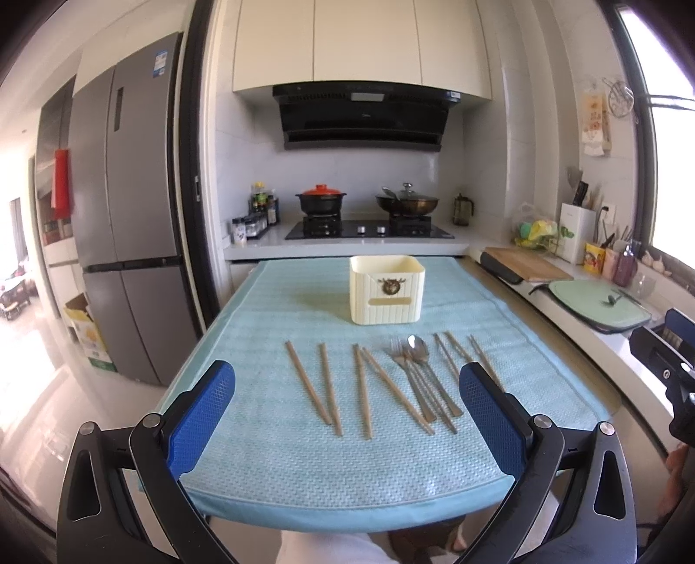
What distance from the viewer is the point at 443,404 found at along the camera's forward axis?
0.374 m

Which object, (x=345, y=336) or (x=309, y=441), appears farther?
(x=345, y=336)

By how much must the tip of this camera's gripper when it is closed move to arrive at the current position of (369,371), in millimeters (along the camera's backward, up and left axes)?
(-330, -115, -43)

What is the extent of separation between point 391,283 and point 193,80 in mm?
1038

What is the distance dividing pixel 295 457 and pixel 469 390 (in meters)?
0.293

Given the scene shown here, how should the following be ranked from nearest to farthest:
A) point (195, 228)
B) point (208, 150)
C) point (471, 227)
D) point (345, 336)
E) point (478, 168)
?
point (345, 336), point (208, 150), point (195, 228), point (478, 168), point (471, 227)

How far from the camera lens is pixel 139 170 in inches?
31.83

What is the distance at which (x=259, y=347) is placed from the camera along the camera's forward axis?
0.526m

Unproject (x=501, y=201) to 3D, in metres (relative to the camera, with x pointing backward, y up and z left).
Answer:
(-1.082, 0.409, -0.749)

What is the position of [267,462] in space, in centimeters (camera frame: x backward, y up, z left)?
(-28.5, -22.8, 10.1)

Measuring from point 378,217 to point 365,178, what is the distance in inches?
9.64

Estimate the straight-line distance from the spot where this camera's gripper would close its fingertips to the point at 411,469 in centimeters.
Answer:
25.1

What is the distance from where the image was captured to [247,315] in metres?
0.649

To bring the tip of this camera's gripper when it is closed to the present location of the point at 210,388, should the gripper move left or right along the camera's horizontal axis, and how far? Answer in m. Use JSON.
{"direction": "left", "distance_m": 0.051}

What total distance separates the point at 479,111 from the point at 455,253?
862 millimetres

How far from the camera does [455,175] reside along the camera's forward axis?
4.797 feet

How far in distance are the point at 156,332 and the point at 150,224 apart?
0.558 meters

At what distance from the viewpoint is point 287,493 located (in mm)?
245

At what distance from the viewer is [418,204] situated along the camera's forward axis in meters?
1.163

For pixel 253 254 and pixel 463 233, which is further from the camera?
pixel 463 233

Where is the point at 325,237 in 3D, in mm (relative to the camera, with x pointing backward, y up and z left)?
(-1140, 214, 83)

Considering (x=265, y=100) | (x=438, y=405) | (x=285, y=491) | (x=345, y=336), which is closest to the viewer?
(x=285, y=491)

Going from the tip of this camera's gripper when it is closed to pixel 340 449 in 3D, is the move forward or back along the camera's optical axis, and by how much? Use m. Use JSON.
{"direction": "forward", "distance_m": 0.179}

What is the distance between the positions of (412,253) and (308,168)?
0.830 meters

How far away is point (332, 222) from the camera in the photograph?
4.122 ft

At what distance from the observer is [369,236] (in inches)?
44.69

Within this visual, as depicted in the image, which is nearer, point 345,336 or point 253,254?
point 345,336
